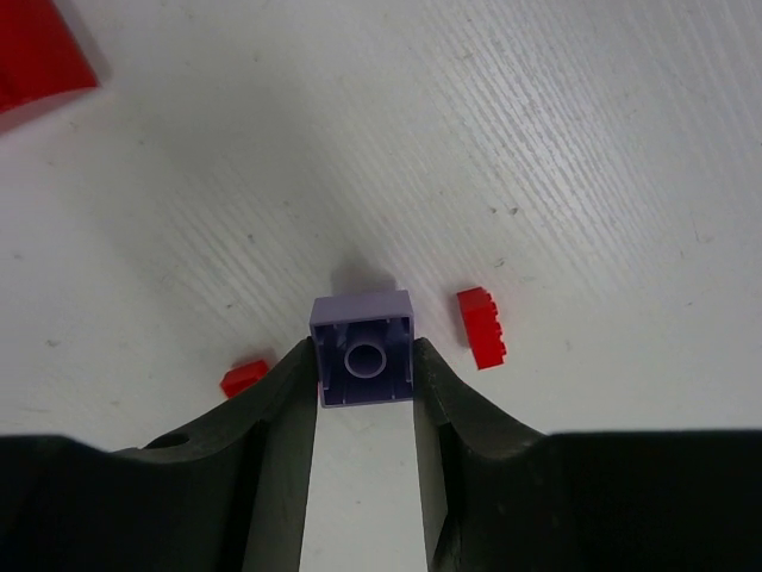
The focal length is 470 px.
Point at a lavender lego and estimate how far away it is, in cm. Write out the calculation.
Location: (361, 330)
Edges: (359, 295), (369, 401)
Apparent size = sqrt((369 - 359)^2 + (401 - 295)^2) = 106 px
Real size ≈ 3.4 cm
Distance = focal length * real size / apparent size = 470 * 3.4 / 106 = 15.1 cm
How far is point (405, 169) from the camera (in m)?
0.153
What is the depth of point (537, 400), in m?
0.186
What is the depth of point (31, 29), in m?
0.126
